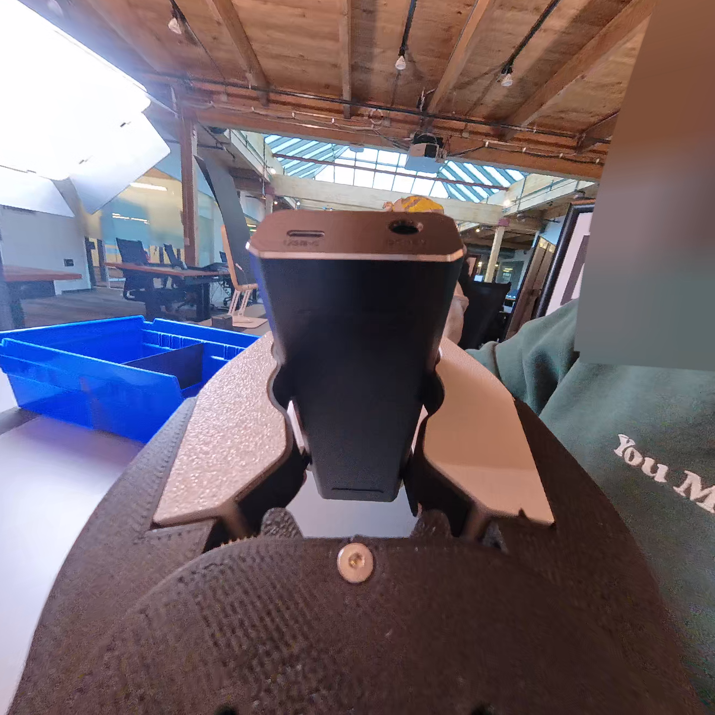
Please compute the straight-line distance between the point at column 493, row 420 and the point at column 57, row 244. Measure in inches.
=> Approx. 270.2 in
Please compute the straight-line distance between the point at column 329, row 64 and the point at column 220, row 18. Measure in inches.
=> Approx. 55.3 in
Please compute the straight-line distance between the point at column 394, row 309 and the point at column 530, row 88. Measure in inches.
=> Approx. 216.0 in
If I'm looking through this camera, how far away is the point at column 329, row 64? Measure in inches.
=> Approx. 151.6 in
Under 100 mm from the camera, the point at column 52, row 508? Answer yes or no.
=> No
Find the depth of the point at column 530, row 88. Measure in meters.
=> Approx. 3.792 m
